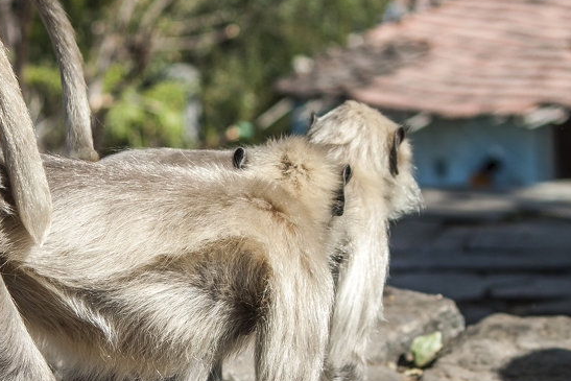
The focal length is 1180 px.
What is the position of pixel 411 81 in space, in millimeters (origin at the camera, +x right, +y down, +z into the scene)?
(1809, -1562, 17473)

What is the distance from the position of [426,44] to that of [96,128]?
47.9 feet

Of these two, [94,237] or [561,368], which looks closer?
[94,237]

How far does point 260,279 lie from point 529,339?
3094 mm

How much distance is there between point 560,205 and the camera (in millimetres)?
12813

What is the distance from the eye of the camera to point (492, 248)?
34.5 ft

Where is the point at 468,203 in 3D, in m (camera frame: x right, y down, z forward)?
(1.96, 0.14, 13.05)

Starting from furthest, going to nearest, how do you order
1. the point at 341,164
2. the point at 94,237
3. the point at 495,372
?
the point at 495,372
the point at 341,164
the point at 94,237

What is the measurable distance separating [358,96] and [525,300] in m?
8.64

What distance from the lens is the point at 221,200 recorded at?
3.42 m

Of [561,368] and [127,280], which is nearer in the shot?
[127,280]

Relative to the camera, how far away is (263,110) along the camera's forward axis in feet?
65.6

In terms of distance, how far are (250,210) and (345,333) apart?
0.98 m

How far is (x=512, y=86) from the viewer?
55.5 feet

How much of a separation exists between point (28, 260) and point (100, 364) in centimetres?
50

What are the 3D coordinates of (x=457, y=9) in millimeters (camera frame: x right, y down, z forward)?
(2783, -2933, 19846)

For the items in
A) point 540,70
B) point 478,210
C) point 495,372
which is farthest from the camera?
point 540,70

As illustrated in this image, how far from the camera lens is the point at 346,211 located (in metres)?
4.25

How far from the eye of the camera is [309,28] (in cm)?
2211

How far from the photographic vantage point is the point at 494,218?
471 inches

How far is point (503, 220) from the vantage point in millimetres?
11912

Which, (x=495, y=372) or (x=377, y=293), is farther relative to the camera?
(x=495, y=372)

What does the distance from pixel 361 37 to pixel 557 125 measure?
3.34 m
